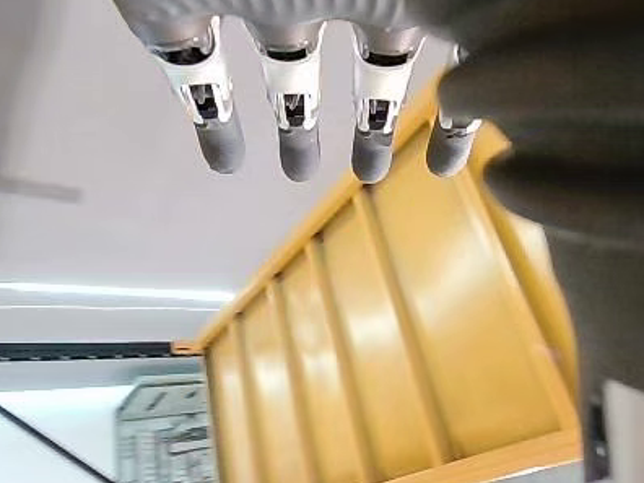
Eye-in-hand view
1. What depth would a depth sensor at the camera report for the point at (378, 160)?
approx. 0.184 meters
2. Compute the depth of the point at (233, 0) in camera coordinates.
approx. 0.095 meters
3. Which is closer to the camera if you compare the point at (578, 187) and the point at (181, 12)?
the point at (578, 187)
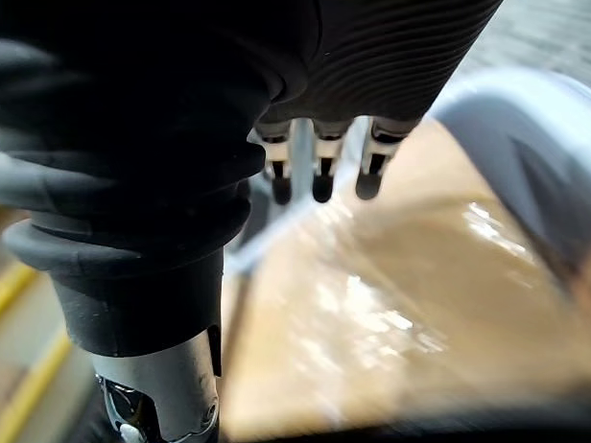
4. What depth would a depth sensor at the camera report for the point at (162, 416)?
approx. 0.072 meters
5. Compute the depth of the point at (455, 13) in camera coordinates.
approx. 0.056 meters
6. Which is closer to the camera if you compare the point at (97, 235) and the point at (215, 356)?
the point at (97, 235)
